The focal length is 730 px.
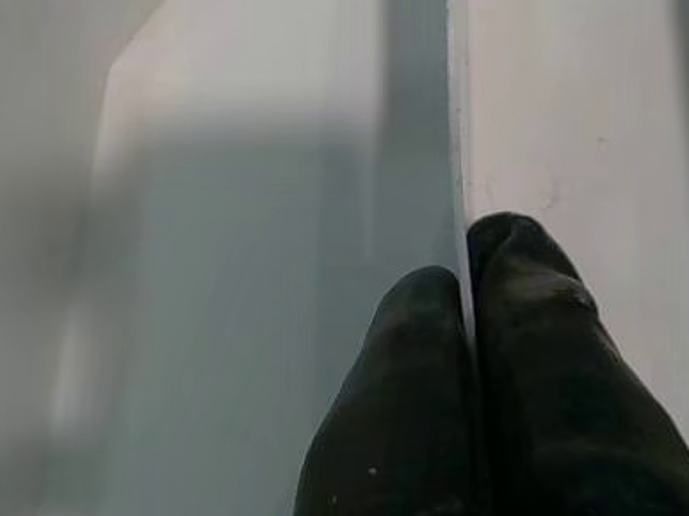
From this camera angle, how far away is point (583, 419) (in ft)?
0.199

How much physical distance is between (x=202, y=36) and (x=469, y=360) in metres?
0.112

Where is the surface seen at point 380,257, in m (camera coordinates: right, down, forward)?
(0.007, 0.000, 0.131)

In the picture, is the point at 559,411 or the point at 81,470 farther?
the point at 81,470

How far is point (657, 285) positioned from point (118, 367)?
0.314 feet

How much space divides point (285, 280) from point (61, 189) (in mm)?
52

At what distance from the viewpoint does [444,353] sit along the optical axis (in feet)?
0.230

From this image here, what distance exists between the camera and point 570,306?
0.072 m

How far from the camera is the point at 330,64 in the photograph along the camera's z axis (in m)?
0.142

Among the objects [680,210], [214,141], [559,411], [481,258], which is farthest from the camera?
[214,141]

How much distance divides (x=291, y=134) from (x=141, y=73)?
0.040 m

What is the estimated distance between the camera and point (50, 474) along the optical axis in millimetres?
135

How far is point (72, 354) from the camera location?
0.464 feet

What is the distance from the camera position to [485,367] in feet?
0.236

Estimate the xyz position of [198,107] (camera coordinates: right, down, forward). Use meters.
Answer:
(-0.031, -0.032, 0.153)

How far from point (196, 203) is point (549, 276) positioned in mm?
86

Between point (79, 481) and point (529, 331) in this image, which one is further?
point (79, 481)

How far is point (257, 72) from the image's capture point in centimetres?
15.1

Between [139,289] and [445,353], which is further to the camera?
[139,289]

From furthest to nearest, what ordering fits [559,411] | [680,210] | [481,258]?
1. [680,210]
2. [481,258]
3. [559,411]

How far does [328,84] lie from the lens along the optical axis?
0.467ft

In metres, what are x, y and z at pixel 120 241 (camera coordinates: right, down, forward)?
(-0.044, -0.004, 0.147)
